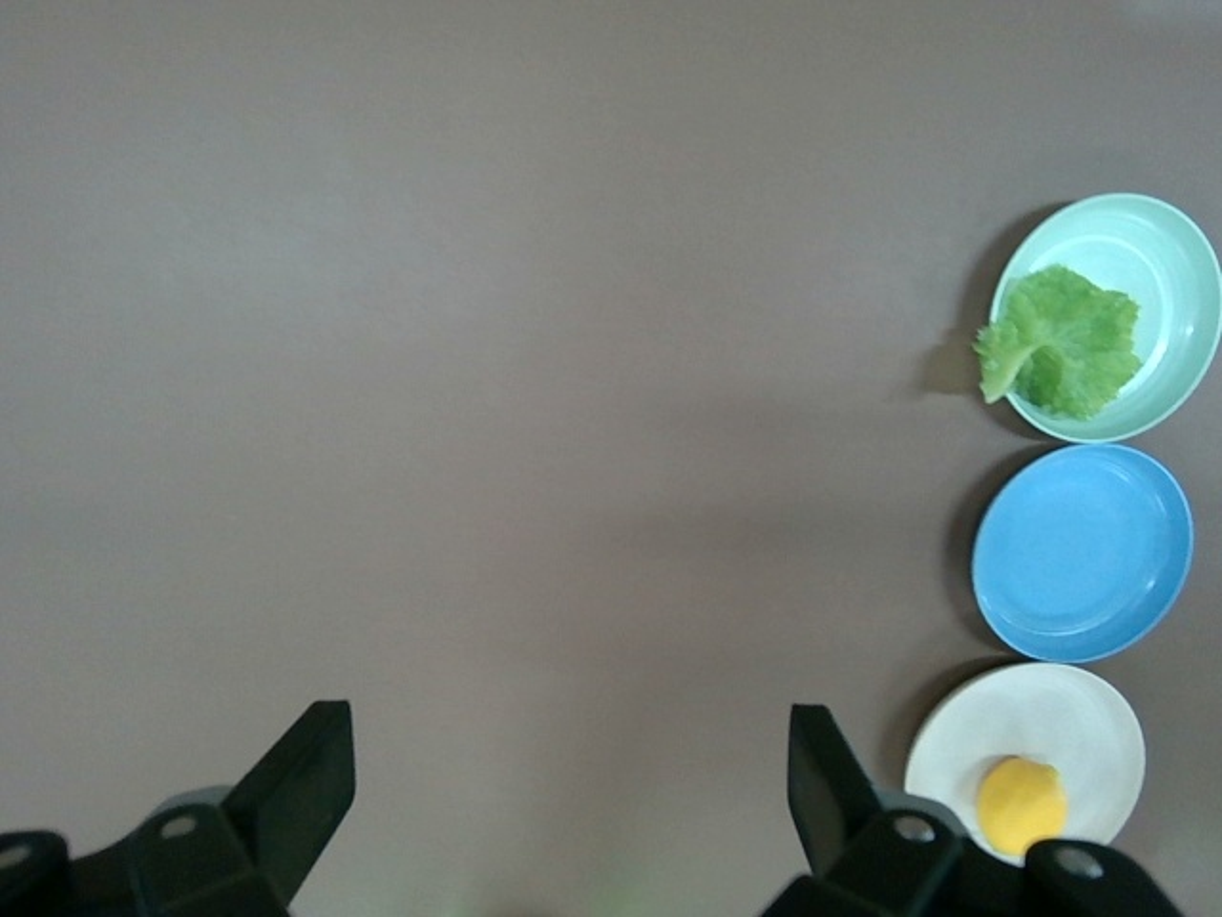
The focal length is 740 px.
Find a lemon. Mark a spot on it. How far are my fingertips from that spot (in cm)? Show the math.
Where the fingertips would meet: pixel (570, 746), depth ≈ 16.4 cm
Lemon: pixel (1020, 803), depth ≈ 65.4 cm
Ahead = object depth - fingertip depth = 65.4 - 16.4 = 49.0 cm
Right of the fingertips ≈ 37.0 cm
Down from the fingertips ≈ 23.8 cm
Total distance = √(ahead² + right² + down²) = √(49.0² + 37.0² + 23.8²) = 65.9 cm
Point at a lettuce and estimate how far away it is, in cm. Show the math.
Pixel: (1060, 342)
Opposite edges: (1035, 405), (1090, 281)
Apparent size = √((1090 - 1035)² + (405 - 281)²) = 136 px
True size ≈ 10.8 cm
Distance from the camera = focal length · true size / apparent size = 740 · 10.8 / 136 = 58.8 cm
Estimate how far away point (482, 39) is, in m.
0.55
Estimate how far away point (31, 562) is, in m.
0.59
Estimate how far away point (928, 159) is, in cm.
58.7
